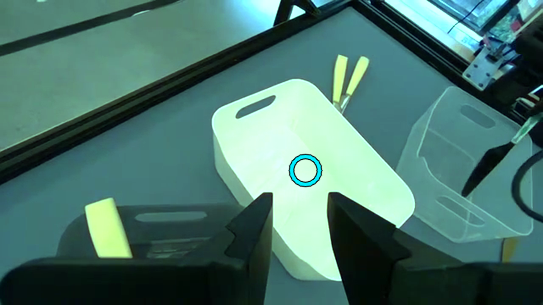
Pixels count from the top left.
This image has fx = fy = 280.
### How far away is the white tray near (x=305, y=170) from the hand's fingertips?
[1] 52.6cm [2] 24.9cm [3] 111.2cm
[2]

